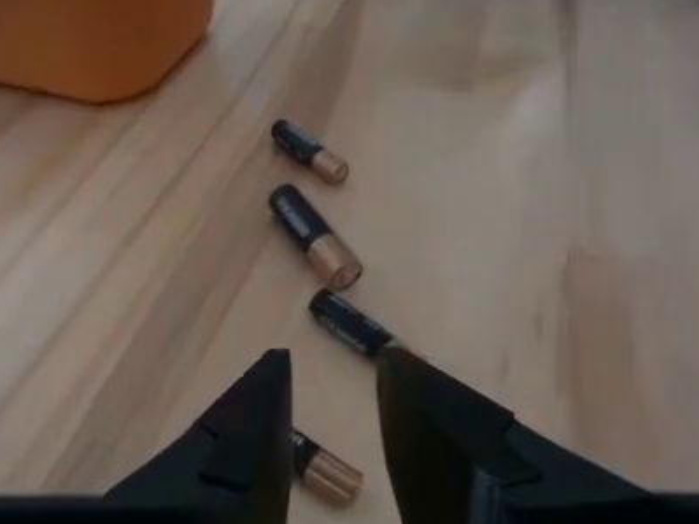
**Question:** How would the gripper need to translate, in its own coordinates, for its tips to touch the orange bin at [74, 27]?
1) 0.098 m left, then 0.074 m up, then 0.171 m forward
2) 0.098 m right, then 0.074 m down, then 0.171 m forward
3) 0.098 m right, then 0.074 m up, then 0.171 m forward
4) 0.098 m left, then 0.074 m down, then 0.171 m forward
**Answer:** 1

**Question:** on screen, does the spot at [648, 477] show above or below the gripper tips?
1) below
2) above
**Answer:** 1

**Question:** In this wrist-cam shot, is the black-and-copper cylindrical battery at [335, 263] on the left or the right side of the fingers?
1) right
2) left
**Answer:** 1

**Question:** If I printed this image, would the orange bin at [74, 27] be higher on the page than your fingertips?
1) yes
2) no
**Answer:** 1

